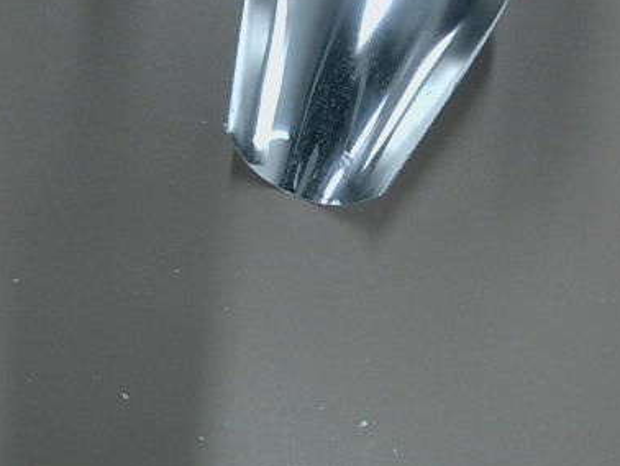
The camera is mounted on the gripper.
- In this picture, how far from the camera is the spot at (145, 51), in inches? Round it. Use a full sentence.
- The camera is separated from the spot at (145, 51) by 13 inches.
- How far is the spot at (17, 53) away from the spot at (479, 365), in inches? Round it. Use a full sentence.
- The estimated distance from the spot at (479, 365) to the spot at (17, 53) is 9 inches.
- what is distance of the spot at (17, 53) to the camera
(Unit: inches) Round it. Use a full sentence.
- The estimated depth of the spot at (17, 53) from the camera is 13 inches.
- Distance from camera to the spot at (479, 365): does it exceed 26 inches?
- no
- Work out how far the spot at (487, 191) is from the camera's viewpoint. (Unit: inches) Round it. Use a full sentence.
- The distance from the camera to the spot at (487, 191) comes out to 13 inches.
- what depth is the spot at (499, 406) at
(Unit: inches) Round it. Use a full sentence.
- The range from the camera to the spot at (499, 406) is 13 inches.
